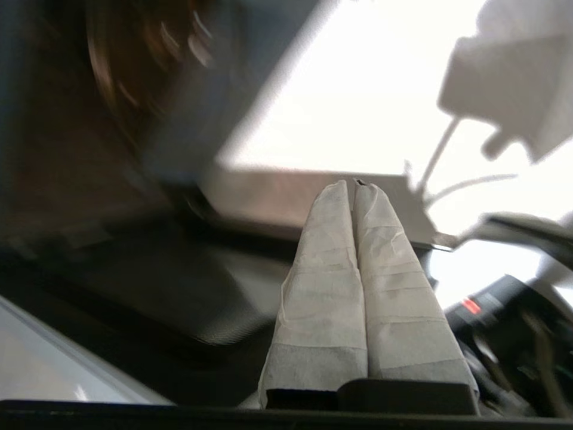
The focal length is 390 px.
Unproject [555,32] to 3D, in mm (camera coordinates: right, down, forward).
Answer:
(201, -137, 273)

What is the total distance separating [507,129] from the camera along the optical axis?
1.006 feet

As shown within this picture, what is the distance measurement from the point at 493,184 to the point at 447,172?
0.135 ft

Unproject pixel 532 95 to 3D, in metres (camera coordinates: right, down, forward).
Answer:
(0.195, -0.094, 0.291)

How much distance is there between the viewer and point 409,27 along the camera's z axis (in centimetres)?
34.0

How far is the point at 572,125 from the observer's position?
27.8 cm

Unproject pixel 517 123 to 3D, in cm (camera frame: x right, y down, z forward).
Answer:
(18.9, -7.4, 30.1)

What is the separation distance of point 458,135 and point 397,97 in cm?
6.9

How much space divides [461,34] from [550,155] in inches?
4.90

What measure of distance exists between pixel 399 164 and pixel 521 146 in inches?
4.30

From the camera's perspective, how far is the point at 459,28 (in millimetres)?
315

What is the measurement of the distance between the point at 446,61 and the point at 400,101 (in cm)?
5.3

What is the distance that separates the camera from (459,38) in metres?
0.32

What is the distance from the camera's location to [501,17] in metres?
0.29

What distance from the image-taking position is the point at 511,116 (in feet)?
1.00

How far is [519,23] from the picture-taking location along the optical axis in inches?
11.28

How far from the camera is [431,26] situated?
1.080ft
